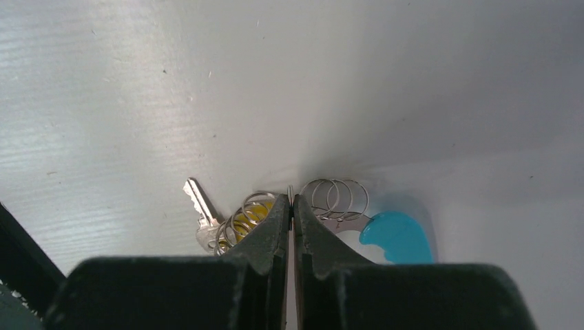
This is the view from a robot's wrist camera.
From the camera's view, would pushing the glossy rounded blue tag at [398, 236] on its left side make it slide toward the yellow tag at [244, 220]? no
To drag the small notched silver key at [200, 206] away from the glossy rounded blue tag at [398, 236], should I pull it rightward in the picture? no
